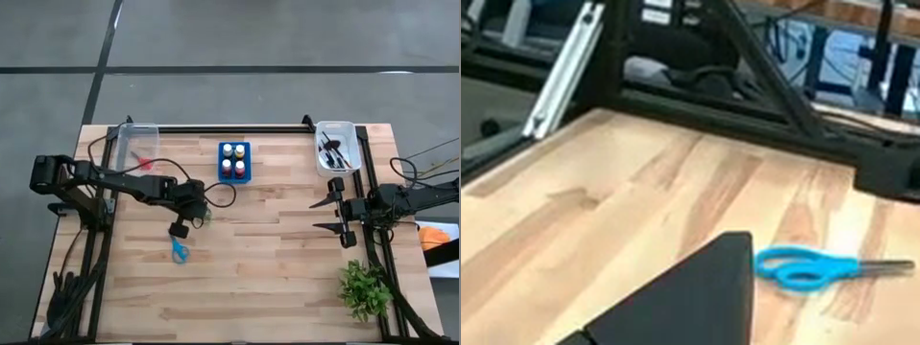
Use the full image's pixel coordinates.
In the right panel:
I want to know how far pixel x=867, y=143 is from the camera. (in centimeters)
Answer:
Approx. 74.8 cm.
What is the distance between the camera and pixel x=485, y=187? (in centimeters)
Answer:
Approx. 61.8 cm.
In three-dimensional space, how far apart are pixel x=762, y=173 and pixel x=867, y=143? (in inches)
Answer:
Approx. 4.8 in.
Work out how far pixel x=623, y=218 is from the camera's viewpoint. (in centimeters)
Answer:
Approx. 59.6 cm.
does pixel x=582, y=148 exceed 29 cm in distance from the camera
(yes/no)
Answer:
Yes.
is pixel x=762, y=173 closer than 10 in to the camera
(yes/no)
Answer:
No.
